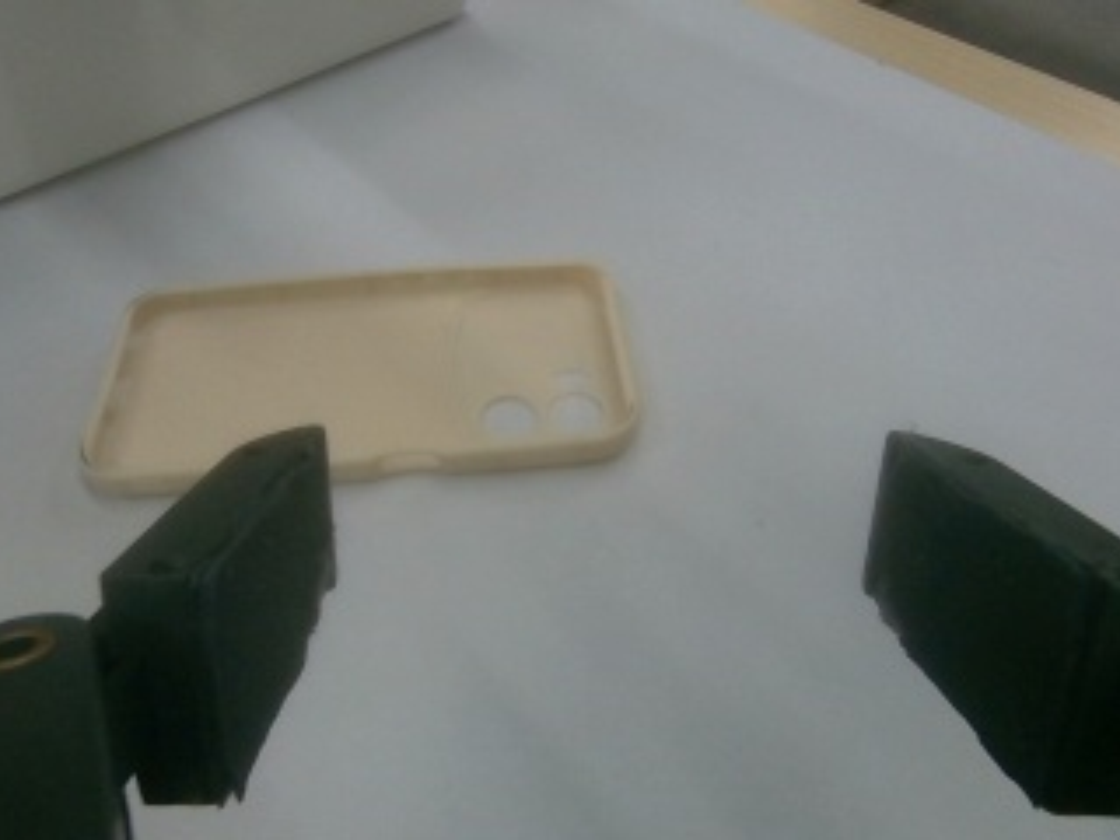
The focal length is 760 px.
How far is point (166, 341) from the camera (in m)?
0.260
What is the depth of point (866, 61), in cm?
36.8
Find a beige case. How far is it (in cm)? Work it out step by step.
Position in the image: (456, 369)
Opposite edges: (102, 394), (629, 358)
Size in pixels = √((629 − 102)² + (394 − 358)²) = 528 px
Actual size ≈ 16.8 cm
Distance = focal length × actual size ÷ size in pixels = 760 × 16.8 ÷ 528 = 24.2 cm
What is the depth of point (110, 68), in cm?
29.9
